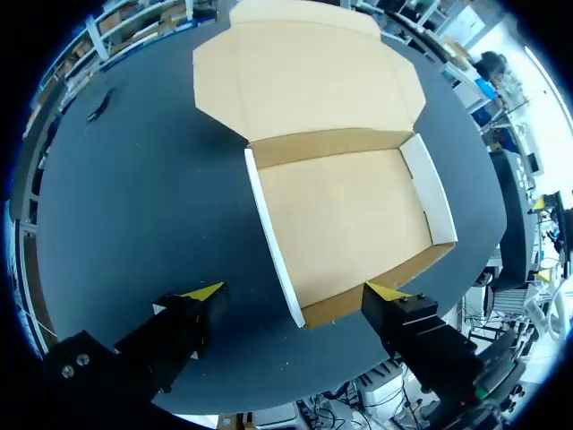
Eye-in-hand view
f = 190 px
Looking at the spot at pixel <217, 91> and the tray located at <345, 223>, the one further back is the tray located at <345, 223>.
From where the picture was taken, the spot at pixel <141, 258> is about six inches away.
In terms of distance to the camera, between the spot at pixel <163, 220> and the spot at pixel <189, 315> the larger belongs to the spot at pixel <163, 220>.
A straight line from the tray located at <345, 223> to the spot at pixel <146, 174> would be nine inches long.
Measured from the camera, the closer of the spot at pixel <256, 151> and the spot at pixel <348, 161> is the spot at pixel <256, 151>.
